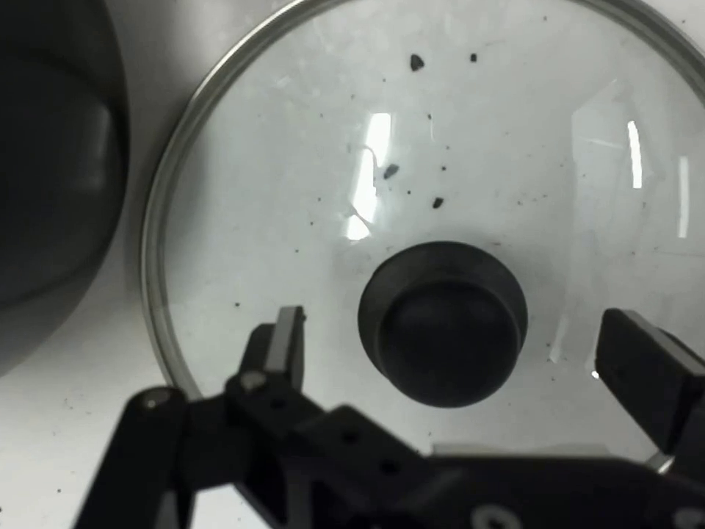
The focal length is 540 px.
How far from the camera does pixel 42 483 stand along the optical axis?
0.282 metres

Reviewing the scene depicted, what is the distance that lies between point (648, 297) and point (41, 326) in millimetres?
226

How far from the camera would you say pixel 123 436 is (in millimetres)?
98

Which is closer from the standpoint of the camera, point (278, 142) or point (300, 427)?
point (300, 427)

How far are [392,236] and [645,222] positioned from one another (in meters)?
0.098

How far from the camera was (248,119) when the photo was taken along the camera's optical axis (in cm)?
22.0

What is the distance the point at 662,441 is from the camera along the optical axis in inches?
5.23

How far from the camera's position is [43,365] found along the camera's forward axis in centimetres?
26.3

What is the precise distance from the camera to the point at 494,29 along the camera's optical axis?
20.1 cm

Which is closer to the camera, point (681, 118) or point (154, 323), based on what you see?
point (681, 118)

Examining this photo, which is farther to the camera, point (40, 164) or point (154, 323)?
point (154, 323)

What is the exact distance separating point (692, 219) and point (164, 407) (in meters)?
0.202

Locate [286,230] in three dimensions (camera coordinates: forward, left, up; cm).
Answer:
(23.0, 2.8, 1.5)

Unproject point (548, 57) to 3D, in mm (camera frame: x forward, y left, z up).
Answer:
(201, -73, 77)

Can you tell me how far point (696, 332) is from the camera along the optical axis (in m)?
0.218

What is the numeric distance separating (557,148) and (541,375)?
95mm

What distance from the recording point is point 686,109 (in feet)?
0.655

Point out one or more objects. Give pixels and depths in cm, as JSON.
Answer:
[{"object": "black knob", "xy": [449, 345], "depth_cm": 17.2}]
